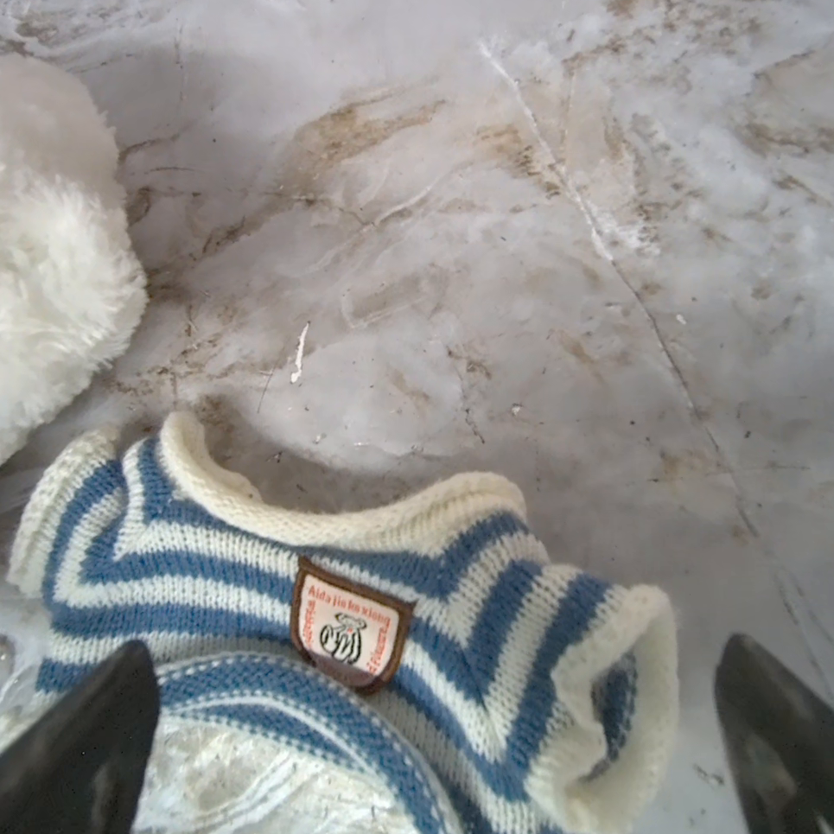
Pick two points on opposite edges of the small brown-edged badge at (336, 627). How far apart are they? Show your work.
Real span ≈ 3.1 cm
Endpoints: (291, 608), (401, 655)
Apparent span = √((401 − 291)² + (655 − 608)²) = 120 px
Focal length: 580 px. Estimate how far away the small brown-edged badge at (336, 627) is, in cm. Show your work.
Distance = focal length × real span / apparent span = 580 × 3.1 / 120 = 15.0 cm
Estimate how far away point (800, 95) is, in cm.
17.4
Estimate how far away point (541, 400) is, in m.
0.173
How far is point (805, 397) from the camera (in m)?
0.157
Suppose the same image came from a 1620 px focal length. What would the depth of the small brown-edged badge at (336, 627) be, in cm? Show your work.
Distance = focal length × real span / apparent span = 1620 × 3.1 / 120 = 41.9 cm
